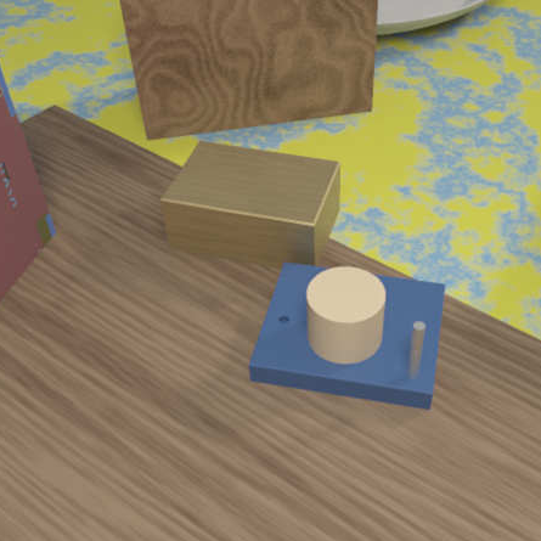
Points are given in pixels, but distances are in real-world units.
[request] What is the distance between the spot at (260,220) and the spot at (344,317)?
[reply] Approximately 8.1cm
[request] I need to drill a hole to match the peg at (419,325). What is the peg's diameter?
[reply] Approximately 0.5cm
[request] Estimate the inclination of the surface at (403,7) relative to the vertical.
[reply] Approximately 90 deg
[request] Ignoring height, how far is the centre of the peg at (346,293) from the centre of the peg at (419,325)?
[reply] Approximately 3.6cm
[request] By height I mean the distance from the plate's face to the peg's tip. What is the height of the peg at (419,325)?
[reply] Approximately 3.1cm
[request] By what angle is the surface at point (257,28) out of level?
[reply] Approximately 90 deg
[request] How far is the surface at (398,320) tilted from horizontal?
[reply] Approximately 0 deg
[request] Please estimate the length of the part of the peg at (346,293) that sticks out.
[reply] Approximately 2.6cm
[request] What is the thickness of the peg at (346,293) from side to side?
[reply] Approximately 3.3cm
